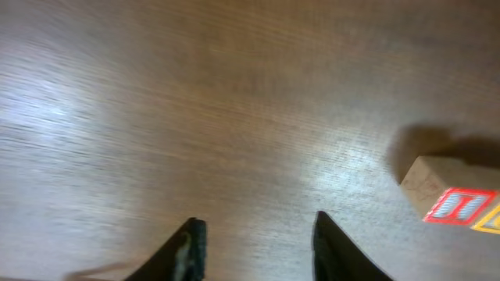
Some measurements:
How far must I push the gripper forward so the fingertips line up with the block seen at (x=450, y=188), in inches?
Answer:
1.8 in
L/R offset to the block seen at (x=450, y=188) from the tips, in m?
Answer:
0.114 m right
